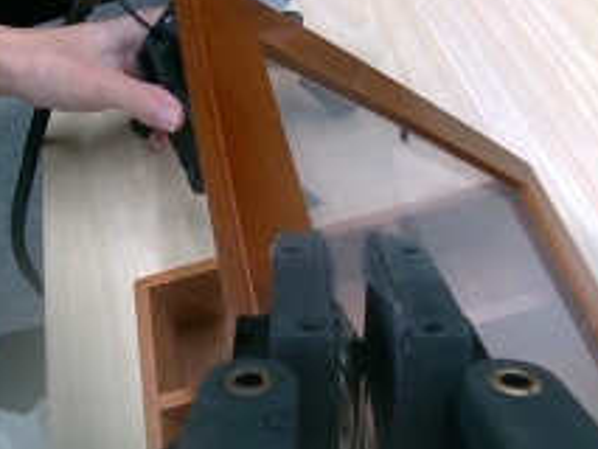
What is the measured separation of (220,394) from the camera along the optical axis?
6.7 cm

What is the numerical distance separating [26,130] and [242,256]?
146.0 cm

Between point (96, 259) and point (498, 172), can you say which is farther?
point (96, 259)

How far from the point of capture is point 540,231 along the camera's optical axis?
0.971 ft

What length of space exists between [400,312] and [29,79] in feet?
1.058

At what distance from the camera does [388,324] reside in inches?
3.33

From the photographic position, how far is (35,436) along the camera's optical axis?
0.400 meters

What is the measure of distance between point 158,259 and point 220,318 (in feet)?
0.207

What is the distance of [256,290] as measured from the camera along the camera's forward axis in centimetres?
12.4

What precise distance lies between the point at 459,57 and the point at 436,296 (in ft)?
1.235

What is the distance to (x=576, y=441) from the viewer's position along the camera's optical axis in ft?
0.199

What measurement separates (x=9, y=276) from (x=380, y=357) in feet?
4.132

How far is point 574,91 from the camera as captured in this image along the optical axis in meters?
0.395

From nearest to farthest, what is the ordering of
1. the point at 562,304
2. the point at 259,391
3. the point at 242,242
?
the point at 259,391, the point at 242,242, the point at 562,304

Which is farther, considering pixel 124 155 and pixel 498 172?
pixel 124 155

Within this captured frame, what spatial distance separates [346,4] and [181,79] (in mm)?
204

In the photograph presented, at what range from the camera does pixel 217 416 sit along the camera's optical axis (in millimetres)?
64

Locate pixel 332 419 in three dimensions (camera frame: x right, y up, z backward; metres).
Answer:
(0.004, -0.026, -0.081)

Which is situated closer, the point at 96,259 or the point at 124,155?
the point at 96,259

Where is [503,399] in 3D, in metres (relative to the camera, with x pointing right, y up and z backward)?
(0.023, -0.020, -0.068)

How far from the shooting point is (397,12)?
1.522 ft

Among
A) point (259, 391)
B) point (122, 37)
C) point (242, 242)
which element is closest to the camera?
point (259, 391)

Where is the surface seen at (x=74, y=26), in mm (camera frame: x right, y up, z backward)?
(-131, 115, -357)
